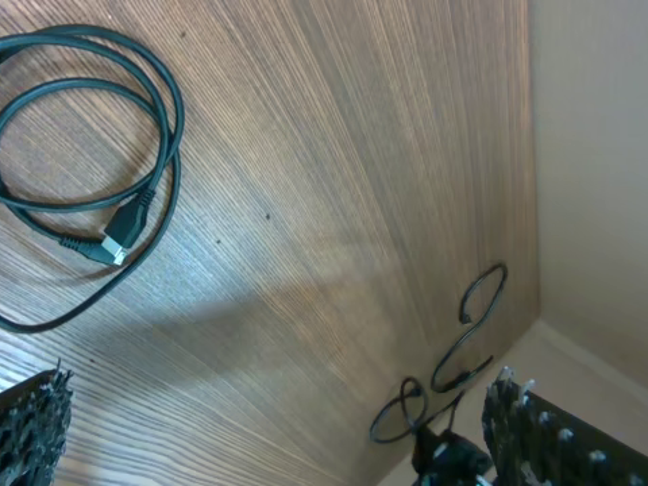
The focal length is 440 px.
Input: Please report the distance between the lens and the point at (x=458, y=168). A rough figure will do.
Output: ~51 centimetres.
Input: Please report the distance between the lens and the point at (x=297, y=432). A rough figure will do.
Output: ~58 centimetres.
Input: Please report the distance between the lens and the point at (x=493, y=440). A rough figure will do.
Output: ~10 centimetres.
Input: Please report the distance between the lens and the point at (x=578, y=27). A rough figure will do.
Output: ~44 centimetres.
Input: Please report the distance between the lens and the point at (x=402, y=230). A rough figure will do.
Output: ~50 centimetres.
